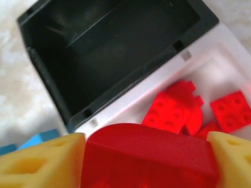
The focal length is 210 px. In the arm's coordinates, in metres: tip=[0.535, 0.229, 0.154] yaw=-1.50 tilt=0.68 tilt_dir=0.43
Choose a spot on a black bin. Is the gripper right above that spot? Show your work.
Black bin: pixel (118, 19)
Going straight down, the gripper lands at: (146, 142)
Gap right in the image ≈ -0.070 m
Gap up in the image ≈ 0.117 m
Image right, in the arm's axes = (cos(yaw), sin(yaw)) = (cos(-1.50), sin(-1.50)) = (0.071, -0.997)
Image up, in the arm's axes = (-sin(yaw), cos(yaw)) = (0.997, 0.071)
Move = gap right * image right + gap up * image up = -0.070 * (0.071, -0.997) + 0.117 * (0.997, 0.071) = (0.112, 0.078) m
Goal = tip + move = (0.535, 0.229) + (0.112, 0.078) = (0.647, 0.307) m
Distance to move = sqrt(0.112^2 + 0.078^2) = 0.136 m
Lined up (within 0.02 m)? 0.136 >= 0.02, so no
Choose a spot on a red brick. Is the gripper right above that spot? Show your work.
Red brick: pixel (147, 154)
Going straight down, the gripper lands at: (146, 142)
Gap right in the image ≈ 0.006 m
Gap up in the image ≈ 0.000 m
Image right, in the arm's axes = (cos(yaw), sin(yaw)) = (cos(-1.50), sin(-1.50)) = (0.071, -0.997)
Image up, in the arm's axes = (-sin(yaw), cos(yaw)) = (0.997, 0.071)
Move = gap right * image right + gap up * image up = 0.006 * (0.071, -0.997) + 0.000 * (0.997, 0.071) = (0.000, -0.006) m
Goal = tip + move = (0.535, 0.229) + (0.000, -0.006) = (0.535, 0.223) m
Distance to move = sqrt(0.000^2 + (-0.006)^2) = 0.006 m
Lined up (within 0.02 m)? 0.006 < 0.02, so yes
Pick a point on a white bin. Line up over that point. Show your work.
White bin: pixel (216, 59)
Going straight down, the gripper lands at: (146, 142)
Gap right in the image ≈ 0.041 m
Gap up in the image ≈ 0.062 m
Image right, in the arm's axes = (cos(yaw), sin(yaw)) = (cos(-1.50), sin(-1.50)) = (0.071, -0.997)
Image up, in the arm's axes = (-sin(yaw), cos(yaw)) = (0.997, 0.071)
Move = gap right * image right + gap up * image up = 0.041 * (0.071, -0.997) + 0.062 * (0.997, 0.071) = (0.065, -0.036) m
Goal = tip + move = (0.535, 0.229) + (0.065, -0.036) = (0.600, 0.193) m
Distance to move = sqrt(0.065^2 + (-0.036)^2) = 0.074 m
Lined up before the move (within 0.02 m)? 0.074 >= 0.02, so no
